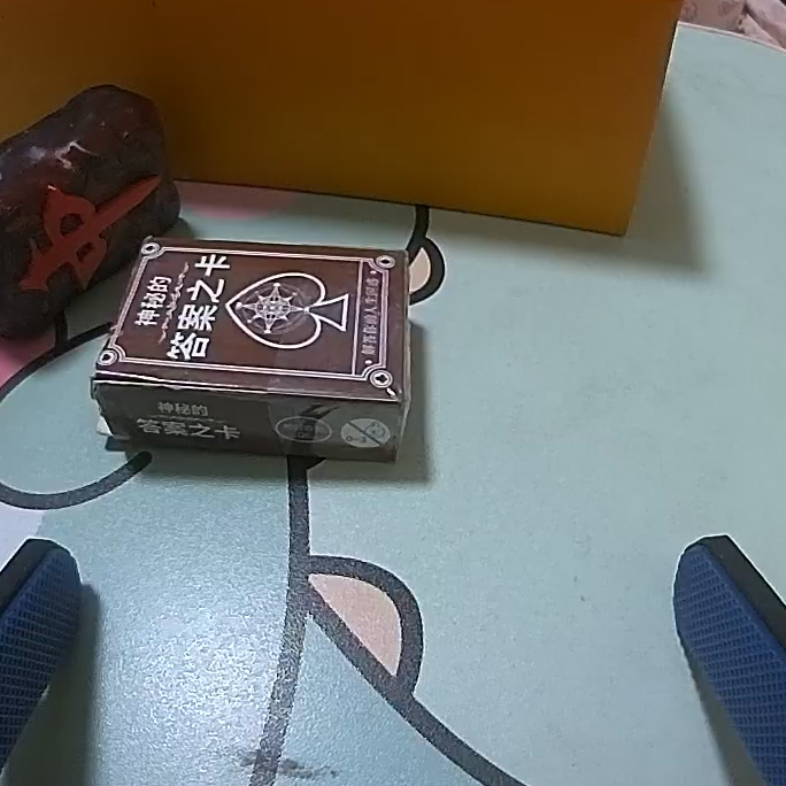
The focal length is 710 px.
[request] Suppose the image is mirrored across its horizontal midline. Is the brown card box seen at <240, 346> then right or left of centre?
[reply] left
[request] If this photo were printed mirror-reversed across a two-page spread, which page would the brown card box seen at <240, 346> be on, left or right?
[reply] right
